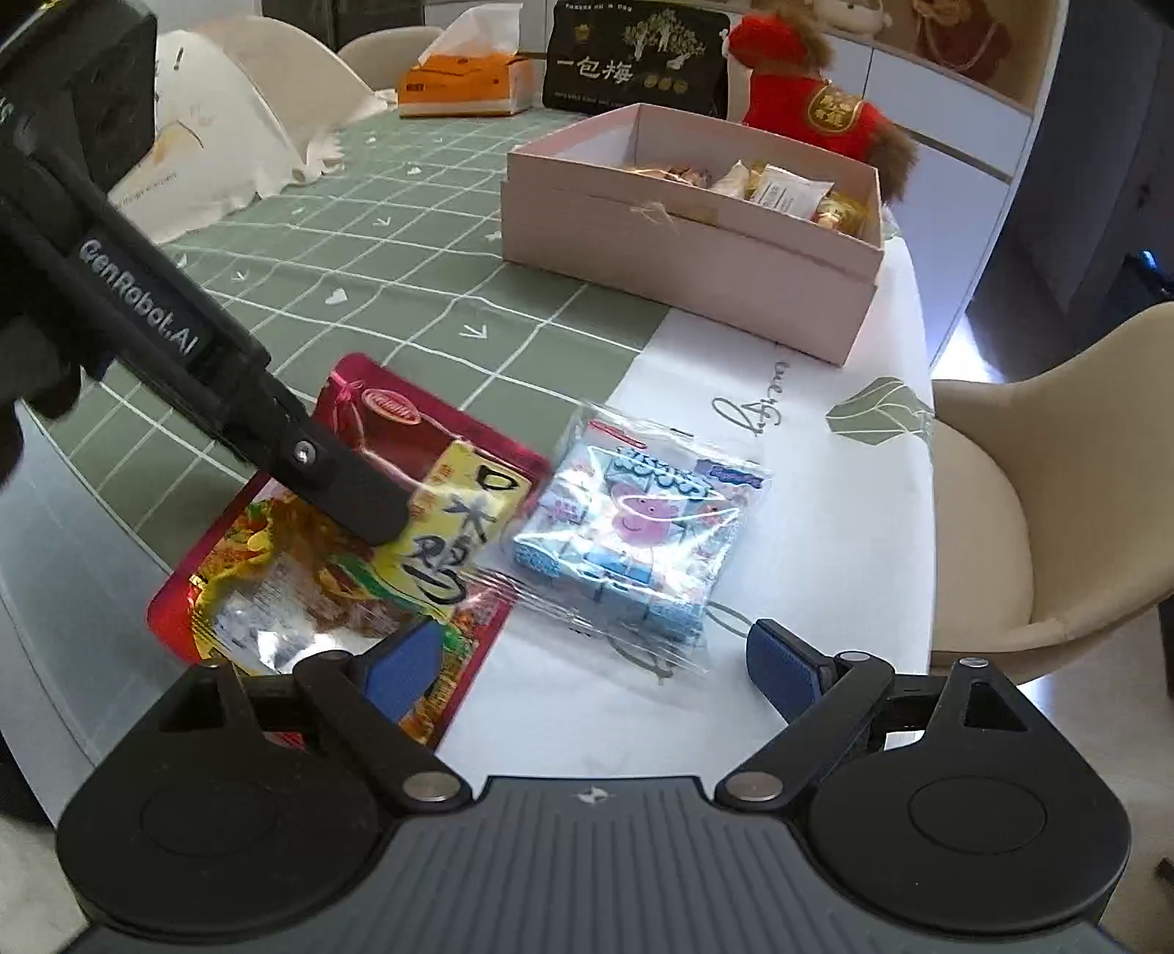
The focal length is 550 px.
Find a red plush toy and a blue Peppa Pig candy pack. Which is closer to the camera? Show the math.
Red plush toy: pixel (784, 51), depth ≈ 37.2 cm
Blue Peppa Pig candy pack: pixel (629, 534), depth ≈ 16.7 cm
Comparison: 16.7 < 37.2
Closer to the camera: blue Peppa Pig candy pack
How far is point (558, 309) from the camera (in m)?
0.265
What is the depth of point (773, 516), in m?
0.190
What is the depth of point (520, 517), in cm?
17.1
